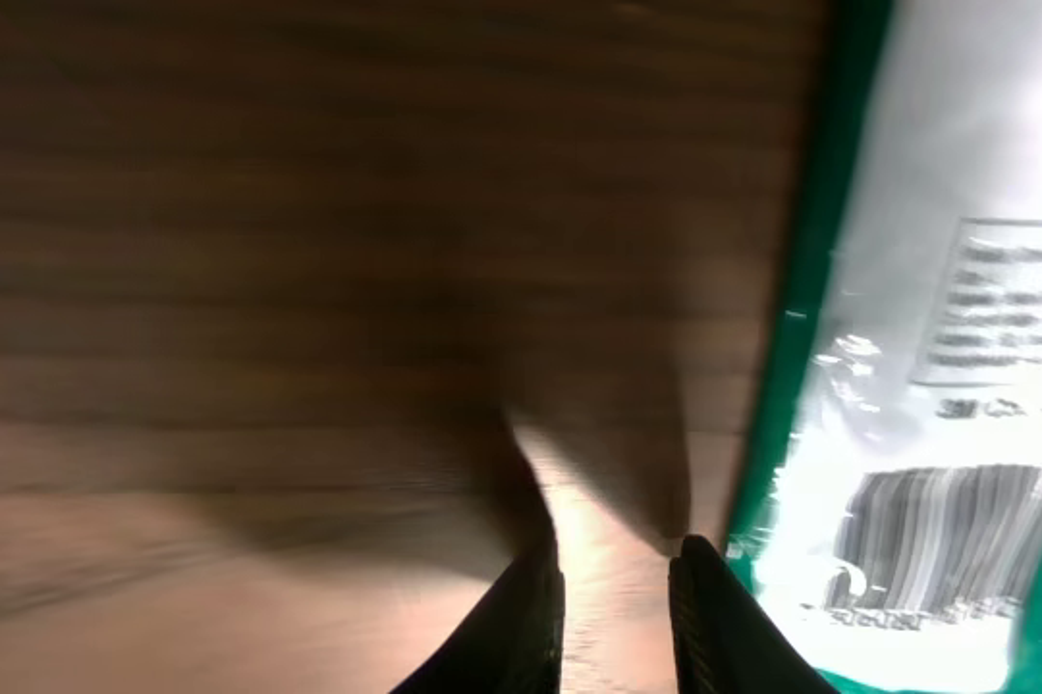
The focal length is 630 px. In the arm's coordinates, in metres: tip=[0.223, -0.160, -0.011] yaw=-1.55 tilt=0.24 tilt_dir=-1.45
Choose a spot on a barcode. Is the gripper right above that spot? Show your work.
Barcode: at (946, 527)
Going straight down, the gripper lands at: (601, 560)
Error right in the image ≈ 0.055 m
Error up in the image ≈ 0.003 m
Image right, in the arm's axes = (cos(yaw), sin(yaw)) = (cos(-1.55), sin(-1.55)) = (0.021, -1.000)
Image up, in the arm's axes = (-sin(yaw), cos(yaw)) = (1.000, 0.021)
Move = error right × image right + error up × image up = 0.055 × (0.021, -1.000) + 0.003 × (1.000, 0.021) = (0.004, -0.055) m
Target = tip + move = (0.223, -0.160) + (0.004, -0.055) = (0.227, -0.215) m
Distance to move = √(0.004² + (-0.055)²) = 0.055 m
Lined up (within 0.02 m)? 0.055 ≥ 0.02, so no
